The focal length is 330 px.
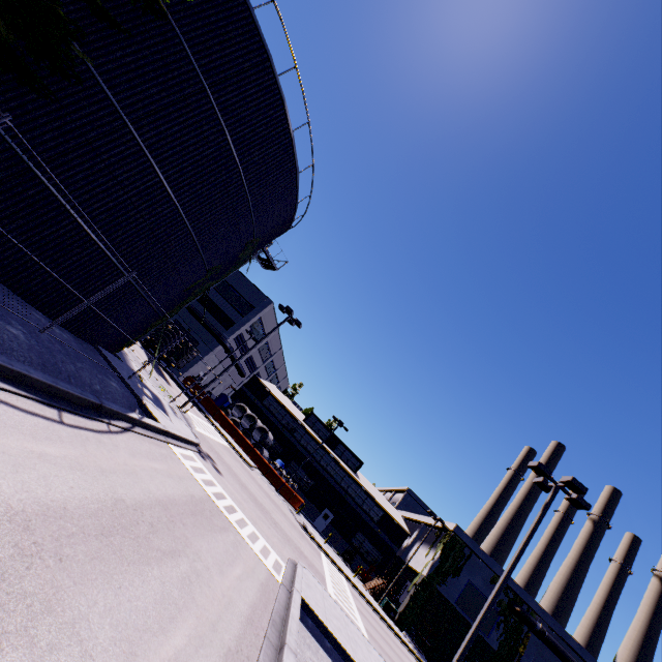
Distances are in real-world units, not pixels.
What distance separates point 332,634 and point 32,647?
10758 millimetres

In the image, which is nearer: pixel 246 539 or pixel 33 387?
pixel 33 387

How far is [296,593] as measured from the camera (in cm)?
1077

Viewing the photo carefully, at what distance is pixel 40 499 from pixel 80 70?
1178 centimetres

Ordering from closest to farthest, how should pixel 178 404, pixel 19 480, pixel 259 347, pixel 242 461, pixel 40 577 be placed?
pixel 40 577 < pixel 19 480 < pixel 178 404 < pixel 242 461 < pixel 259 347

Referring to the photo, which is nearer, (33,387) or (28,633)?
(28,633)

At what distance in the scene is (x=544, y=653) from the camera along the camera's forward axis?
3083 cm

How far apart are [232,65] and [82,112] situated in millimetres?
5453

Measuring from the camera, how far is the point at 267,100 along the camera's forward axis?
1349 centimetres

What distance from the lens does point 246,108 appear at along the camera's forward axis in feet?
42.9

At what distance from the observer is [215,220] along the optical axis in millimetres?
14672

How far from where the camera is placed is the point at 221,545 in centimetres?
937

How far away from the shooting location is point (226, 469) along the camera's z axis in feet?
65.6

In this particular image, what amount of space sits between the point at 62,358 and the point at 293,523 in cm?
2340

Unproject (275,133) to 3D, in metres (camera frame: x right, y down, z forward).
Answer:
(-2.41, -8.58, 14.41)

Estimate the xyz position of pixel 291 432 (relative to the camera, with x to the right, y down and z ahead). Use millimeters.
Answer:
(-5613, 14361, 46656)

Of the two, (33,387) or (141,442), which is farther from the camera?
(141,442)

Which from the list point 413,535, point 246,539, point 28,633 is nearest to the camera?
point 28,633

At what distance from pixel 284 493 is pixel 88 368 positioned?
29.6 meters

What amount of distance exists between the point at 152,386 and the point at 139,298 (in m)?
6.45

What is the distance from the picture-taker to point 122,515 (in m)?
6.18

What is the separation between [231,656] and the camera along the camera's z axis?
18.5ft

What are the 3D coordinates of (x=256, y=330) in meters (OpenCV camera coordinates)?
(-10.66, -0.07, 47.06)
